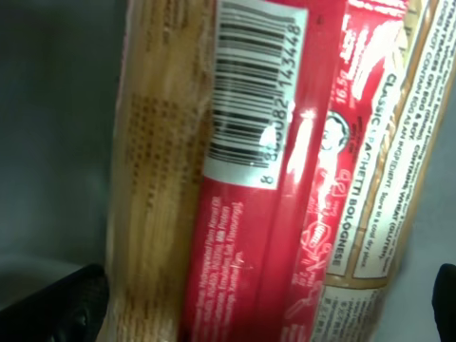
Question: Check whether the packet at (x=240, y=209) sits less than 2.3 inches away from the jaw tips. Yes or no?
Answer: yes

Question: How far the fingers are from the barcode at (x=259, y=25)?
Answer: ~7.2 centimeters

